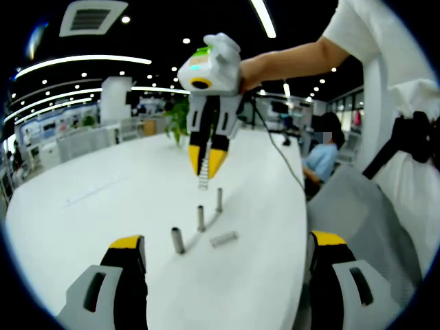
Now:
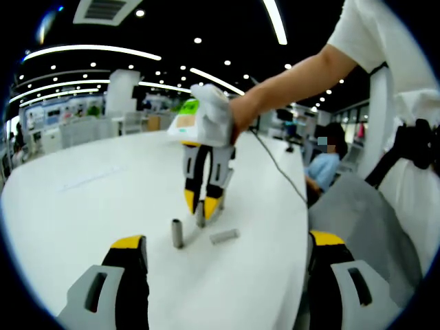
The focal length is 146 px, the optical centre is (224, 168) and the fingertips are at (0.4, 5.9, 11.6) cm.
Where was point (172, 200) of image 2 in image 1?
[172, 206]
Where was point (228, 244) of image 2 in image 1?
[228, 246]
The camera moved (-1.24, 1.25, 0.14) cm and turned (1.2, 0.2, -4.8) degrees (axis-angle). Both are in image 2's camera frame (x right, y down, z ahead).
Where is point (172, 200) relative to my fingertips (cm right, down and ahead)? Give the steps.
In image 1: (172, 206)
Lens distortion: small
Without the rotation = (172, 206) rotated by (-1.2, -0.2, 4.8) degrees = (168, 205)
Disparity in y = 205 − 200 = 5 px, too small to triangulate
Depth by eye ≈ 32.3 cm
Right of the camera ≈ -12.1 cm
Down from the camera ≈ 7.5 cm
Offset = (right, down, depth) − fingertips = (-12.1, 7.5, 32.3) − (0.4, 5.9, 11.6) = (-12.5, 1.6, 20.7) cm
Is that point where the fingertips would close? no
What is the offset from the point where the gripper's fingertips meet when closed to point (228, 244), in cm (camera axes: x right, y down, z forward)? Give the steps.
In image 1: (228, 246)
Lens distortion: small
Without the rotation = (228, 246) rotated by (-1.2, -0.2, 4.8) degrees = (221, 250)
Disparity in x = 221 − 228 = -7 px, too small to triangulate
Depth by eye ≈ 22.9 cm
Right of the camera ≈ 0.6 cm
Down from the camera ≈ 13.0 cm
Offset = (right, down, depth) − fingertips = (0.6, 13.0, 22.9) − (0.4, 5.9, 11.6) = (0.2, 7.1, 11.3) cm
Is that point where the fingertips would close? no
